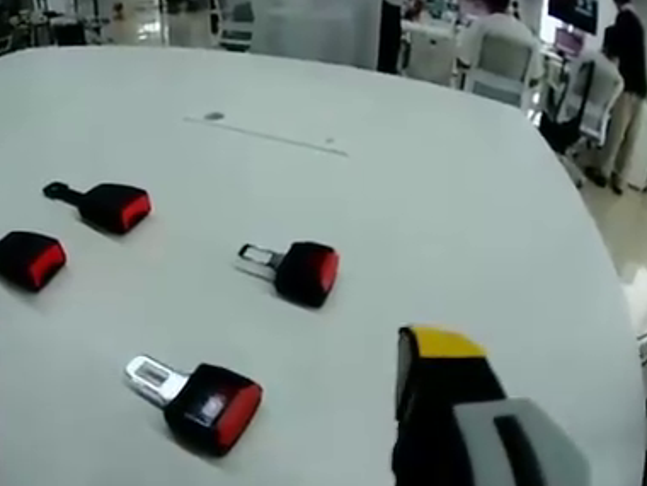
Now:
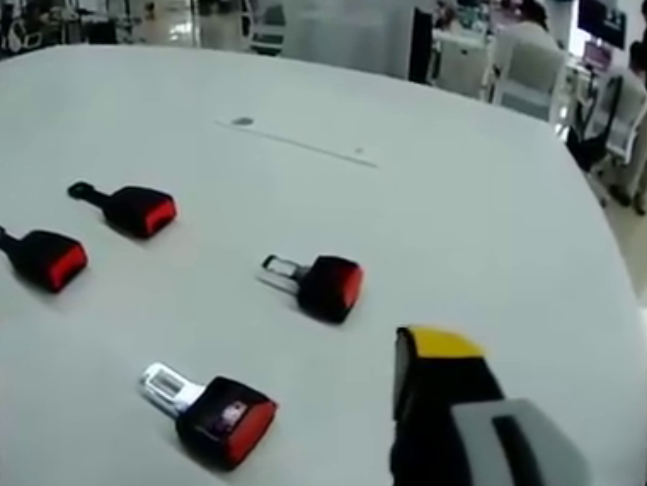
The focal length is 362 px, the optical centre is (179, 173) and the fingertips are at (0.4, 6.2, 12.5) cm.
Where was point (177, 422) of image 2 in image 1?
[165, 411]
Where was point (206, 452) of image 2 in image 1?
[196, 439]
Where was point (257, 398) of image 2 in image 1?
[243, 382]
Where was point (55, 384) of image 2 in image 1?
[42, 382]
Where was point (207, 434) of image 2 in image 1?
[197, 420]
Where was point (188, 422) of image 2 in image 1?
[176, 410]
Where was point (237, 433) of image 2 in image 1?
[225, 419]
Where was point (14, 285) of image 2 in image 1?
out of view
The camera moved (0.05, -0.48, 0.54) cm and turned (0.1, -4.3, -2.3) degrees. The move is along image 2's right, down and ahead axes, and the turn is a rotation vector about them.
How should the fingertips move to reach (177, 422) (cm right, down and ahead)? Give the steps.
Match in image 1: (165, 411)
Lens distortion: too large to triangulate
Depth by eye ~ 17.6 cm
Right of the camera ~ -0.1 cm
Down from the camera ~ 14.6 cm
From the fingertips = (right, down, depth) - fingertips = (-0.1, 14.6, 17.6) - (0.4, 6.2, 12.5) = (-0.5, 8.4, 5.1) cm
Between the fingers? no
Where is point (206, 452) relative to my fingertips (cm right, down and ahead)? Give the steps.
Match in image 1: (196, 439)
Lens distortion: too large to triangulate
Depth by eye ~ 16.0 cm
Right of the camera ~ 1.5 cm
Down from the camera ~ 15.9 cm
From the fingertips = (right, down, depth) - fingertips = (1.5, 15.9, 16.0) - (0.4, 6.2, 12.5) = (1.1, 9.7, 3.5) cm
Between the fingers? no
